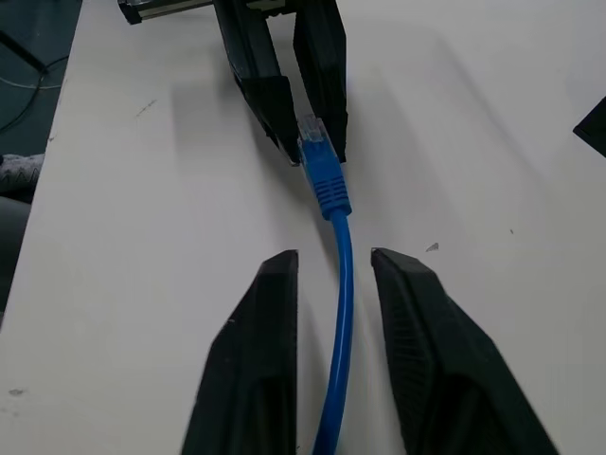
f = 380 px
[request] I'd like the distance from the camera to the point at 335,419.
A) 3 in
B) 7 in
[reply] A) 3 in
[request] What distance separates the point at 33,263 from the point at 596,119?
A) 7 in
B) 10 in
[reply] B) 10 in
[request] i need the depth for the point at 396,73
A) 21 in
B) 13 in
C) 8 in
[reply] C) 8 in
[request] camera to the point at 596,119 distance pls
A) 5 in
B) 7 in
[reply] B) 7 in
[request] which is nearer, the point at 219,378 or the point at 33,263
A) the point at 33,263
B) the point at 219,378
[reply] B) the point at 219,378
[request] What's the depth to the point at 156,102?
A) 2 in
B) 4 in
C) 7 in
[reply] C) 7 in
